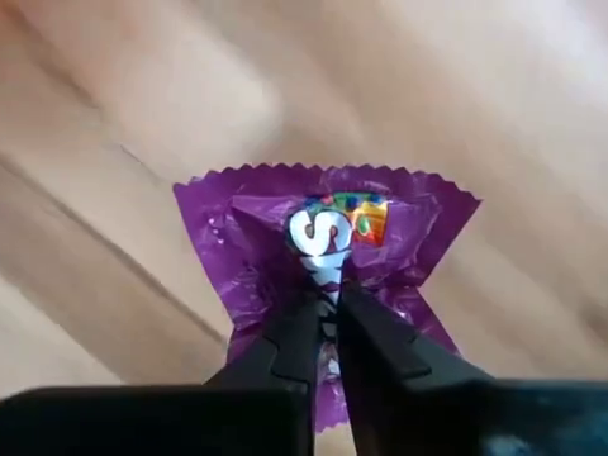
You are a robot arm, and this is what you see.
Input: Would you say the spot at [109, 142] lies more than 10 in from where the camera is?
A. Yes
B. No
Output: B
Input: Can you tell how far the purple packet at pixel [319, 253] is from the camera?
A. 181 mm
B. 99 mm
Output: B
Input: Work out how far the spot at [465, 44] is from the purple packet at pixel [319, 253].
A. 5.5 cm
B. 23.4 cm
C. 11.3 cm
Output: C
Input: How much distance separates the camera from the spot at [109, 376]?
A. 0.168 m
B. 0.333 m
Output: A
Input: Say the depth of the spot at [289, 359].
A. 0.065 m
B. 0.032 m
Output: A
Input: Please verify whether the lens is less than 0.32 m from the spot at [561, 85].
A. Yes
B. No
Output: A
